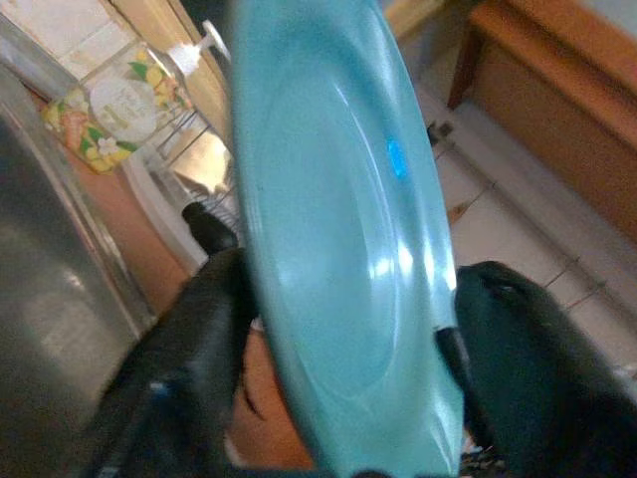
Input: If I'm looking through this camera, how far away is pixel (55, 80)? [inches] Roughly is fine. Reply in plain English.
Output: Along the camera's viewing axis, pixel (55, 80) is 16 inches out.
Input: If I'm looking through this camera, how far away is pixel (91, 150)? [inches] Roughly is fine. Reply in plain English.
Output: Along the camera's viewing axis, pixel (91, 150) is 15 inches out.
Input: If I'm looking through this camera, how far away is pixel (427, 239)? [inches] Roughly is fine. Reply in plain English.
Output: Along the camera's viewing axis, pixel (427, 239) is 9 inches out.
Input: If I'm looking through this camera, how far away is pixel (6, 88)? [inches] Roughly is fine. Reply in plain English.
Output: Along the camera's viewing axis, pixel (6, 88) is 13 inches out.
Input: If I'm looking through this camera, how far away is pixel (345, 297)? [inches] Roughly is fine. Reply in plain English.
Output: Along the camera's viewing axis, pixel (345, 297) is 6 inches out.
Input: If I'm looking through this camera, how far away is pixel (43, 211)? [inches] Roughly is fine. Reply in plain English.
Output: Along the camera's viewing axis, pixel (43, 211) is 11 inches out.
